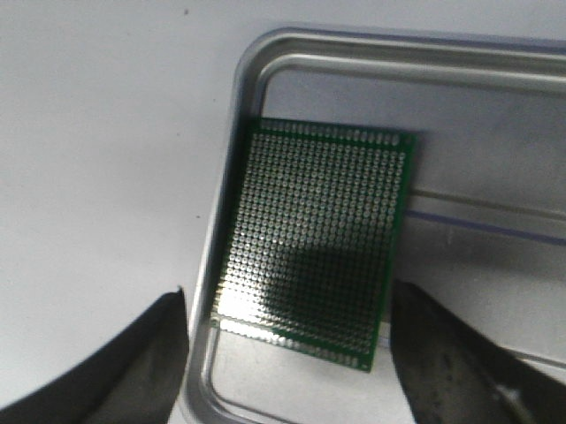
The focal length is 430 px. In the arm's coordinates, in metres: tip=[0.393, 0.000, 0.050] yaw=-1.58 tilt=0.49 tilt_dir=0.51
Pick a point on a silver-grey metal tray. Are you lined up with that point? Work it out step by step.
Silver-grey metal tray: pixel (482, 245)
Going straight down, the gripper lands at: (320, 297)
Error right in the picture: about 0.054 m
Error up in the picture: about 0.018 m
Picture right, in the arm's axes = (cos(yaw), sin(yaw)) = (cos(-1.58), sin(-1.58)) = (-0.009, -1.000)
Picture up, in the arm's axes = (-sin(yaw), cos(yaw)) = (1.000, -0.009)
Move = error right * picture right + error up * picture up = 0.054 * (-0.009, -1.000) + 0.018 * (1.000, -0.009) = (0.018, -0.054) m
Target = tip + move = (0.393, 0.000) + (0.018, -0.054) = (0.411, -0.054) m
Distance to move = sqrt(0.018^2 + (-0.054)^2) = 0.057 m
Lined up (within 0.02 m)? 0.057 >= 0.02, so no
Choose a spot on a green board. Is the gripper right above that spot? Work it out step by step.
Green board: pixel (305, 274)
Going straight down, the gripper lands at: (320, 297)
Error right in the picture: about -0.006 m
Error up in the picture: about 0.008 m
Picture right, in the arm's axes = (cos(yaw), sin(yaw)) = (cos(-1.58), sin(-1.58)) = (-0.009, -1.000)
Picture up, in the arm's axes = (-sin(yaw), cos(yaw)) = (1.000, -0.009)
Move = error right * picture right + error up * picture up = -0.006 * (-0.009, -1.000) + 0.008 * (1.000, -0.009) = (0.008, 0.006) m
Target = tip + move = (0.393, 0.000) + (0.008, 0.006) = (0.401, 0.006) m
Distance to move = sqrt(0.008^2 + 0.006^2) = 0.010 m
Lined up (within 0.02 m)? 0.010 < 0.02, so yes
